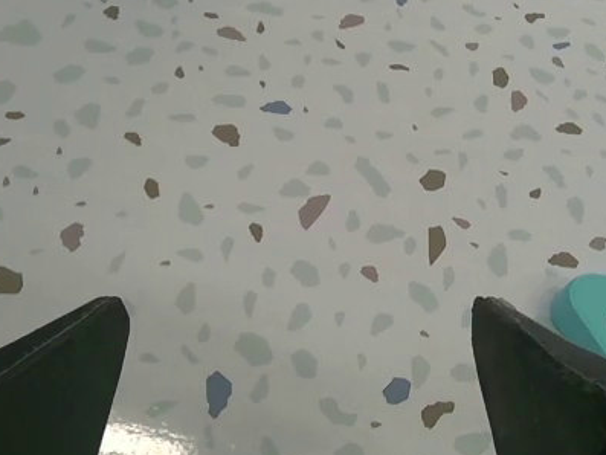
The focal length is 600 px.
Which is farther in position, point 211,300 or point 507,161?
point 507,161

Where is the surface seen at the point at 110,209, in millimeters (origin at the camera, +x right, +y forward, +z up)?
(-106, 334, 10)

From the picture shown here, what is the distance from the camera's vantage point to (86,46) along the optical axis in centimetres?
39.3

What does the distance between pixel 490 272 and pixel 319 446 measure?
138 millimetres

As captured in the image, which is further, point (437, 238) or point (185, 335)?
point (437, 238)

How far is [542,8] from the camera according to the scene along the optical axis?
465 mm

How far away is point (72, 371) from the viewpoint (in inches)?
4.65

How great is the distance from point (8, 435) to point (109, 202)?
25.3cm

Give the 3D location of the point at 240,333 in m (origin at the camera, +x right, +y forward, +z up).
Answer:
(-0.032, 0.306, -0.054)

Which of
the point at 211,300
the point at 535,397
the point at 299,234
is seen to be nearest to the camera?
the point at 535,397

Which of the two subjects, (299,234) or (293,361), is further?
(299,234)

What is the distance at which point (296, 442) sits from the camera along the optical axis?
283 millimetres

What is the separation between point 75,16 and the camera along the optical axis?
40.6 centimetres

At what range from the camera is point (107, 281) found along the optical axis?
313 mm

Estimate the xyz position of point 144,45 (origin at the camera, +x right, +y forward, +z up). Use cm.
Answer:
(-10.6, 39.9, 12.2)

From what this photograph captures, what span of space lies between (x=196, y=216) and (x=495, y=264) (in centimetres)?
17.4

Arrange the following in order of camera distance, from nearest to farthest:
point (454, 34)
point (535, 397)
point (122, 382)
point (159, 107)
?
point (535, 397)
point (122, 382)
point (159, 107)
point (454, 34)

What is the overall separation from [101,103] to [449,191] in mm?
222

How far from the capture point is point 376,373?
11.91 inches

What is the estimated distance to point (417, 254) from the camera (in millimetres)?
339

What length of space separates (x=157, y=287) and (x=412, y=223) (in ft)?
0.487

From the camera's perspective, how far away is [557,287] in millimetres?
338

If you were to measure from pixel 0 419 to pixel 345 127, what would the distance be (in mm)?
312
